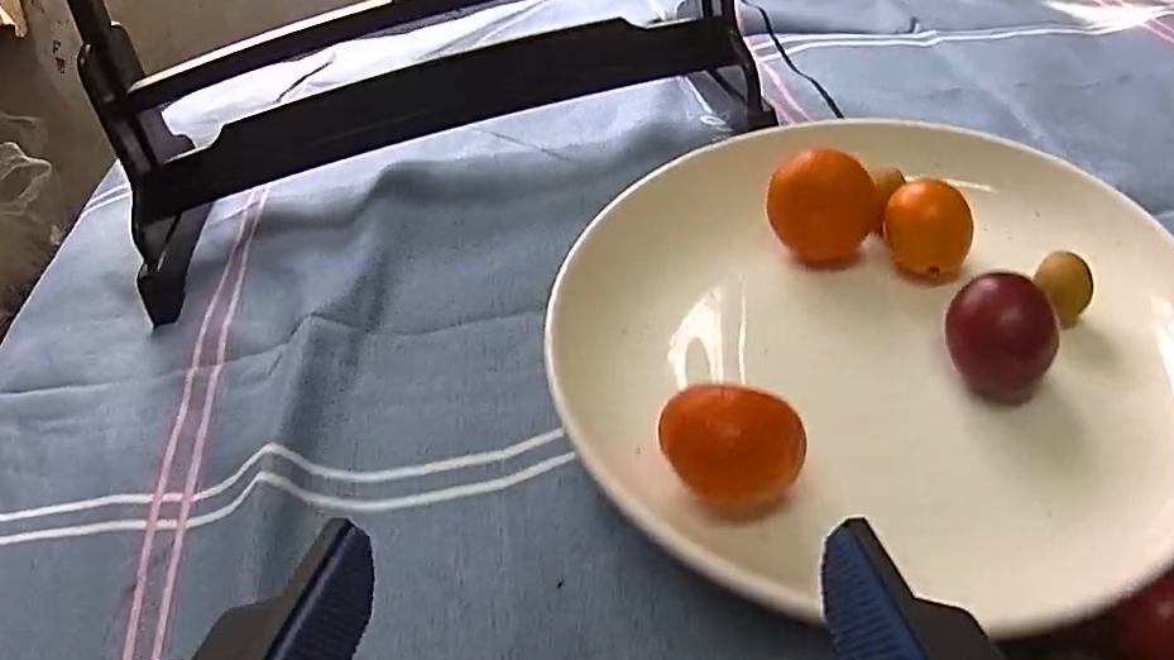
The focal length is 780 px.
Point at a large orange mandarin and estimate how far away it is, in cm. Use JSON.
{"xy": [820, 191], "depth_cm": 30.1}
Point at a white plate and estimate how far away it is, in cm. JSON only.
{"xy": [1038, 511], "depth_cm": 20.8}
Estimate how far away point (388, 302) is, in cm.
34.3
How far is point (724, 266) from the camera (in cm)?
31.8
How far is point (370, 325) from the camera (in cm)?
33.0
